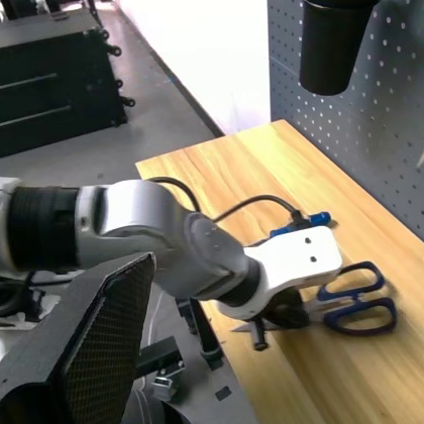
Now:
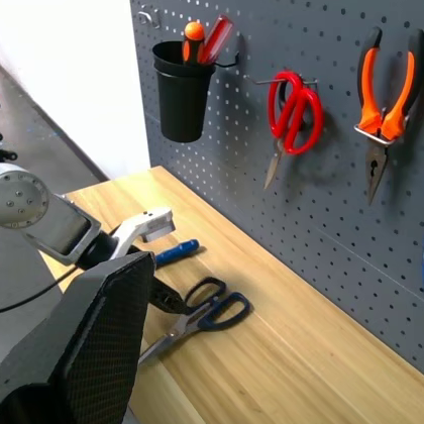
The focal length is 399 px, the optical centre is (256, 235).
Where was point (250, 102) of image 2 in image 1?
[422, 42]
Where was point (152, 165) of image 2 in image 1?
[274, 118]
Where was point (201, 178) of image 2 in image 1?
[333, 136]
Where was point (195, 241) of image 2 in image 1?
[326, 214]
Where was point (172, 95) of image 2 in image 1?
[321, 34]
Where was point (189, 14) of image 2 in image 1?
out of view
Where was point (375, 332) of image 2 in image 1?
out of view
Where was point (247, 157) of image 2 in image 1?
[403, 116]
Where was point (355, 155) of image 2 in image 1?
out of view
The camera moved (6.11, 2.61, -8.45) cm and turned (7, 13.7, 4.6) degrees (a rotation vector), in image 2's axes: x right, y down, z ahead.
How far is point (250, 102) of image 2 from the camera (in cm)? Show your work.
Match in image 1: (422, 42)
Lens distortion: small
Without the rotation = (422, 42) rotated by (-7, -13.7, -4.6) degrees = (301, 101)
Disparity in x = 301 − 250 = 51 px
Pixels from centre = 301 − 256 = 45 px
Depth = (focal length × move right − pixels from centre × move ahead) ÷ disparity = (399 × 6.11 − 45 × (-8.45)) ÷ 51 = (2437.89 − (-380.25)) ÷ 51 = 2818.14 ÷ 51 = 55.3 cm
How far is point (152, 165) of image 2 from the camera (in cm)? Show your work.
Match in image 1: (274, 118)
Lens distortion: small
Without the rotation = (274, 118) rotated by (-7, -13.7, -4.6) degrees = (171, 170)
Disparity in x = 171 − 152 = 19 px
Pixels from centre = 171 − 256 = -85 px
Depth = (focal length × move right − pixels from centre × move ahead) ÷ disparity = (399 × 6.11 − (-85) × (-8.45)) ÷ 19 = (2437.89 − 718.25) ÷ 19 = 1719.64 ÷ 19 = 90.5 cm
